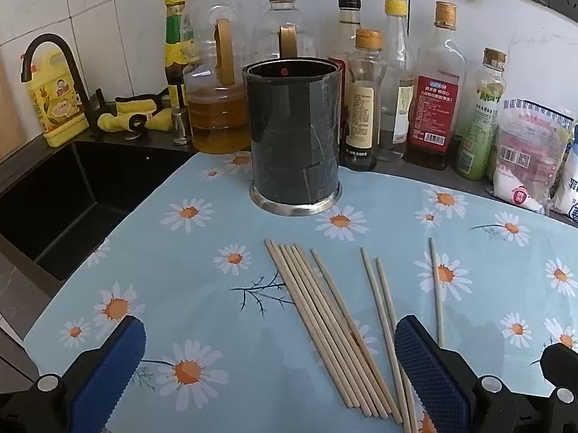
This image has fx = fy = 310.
With the gripper opened to 0.2 meters, will the tall dark cylindrical holder fit between the fingers? Answer: yes
What is the depth value of the blue daisy-print cloth? Answer: 0.212 meters
Which one's further back, the yellow detergent bottle or the tall dark cylindrical holder? Answer: the yellow detergent bottle
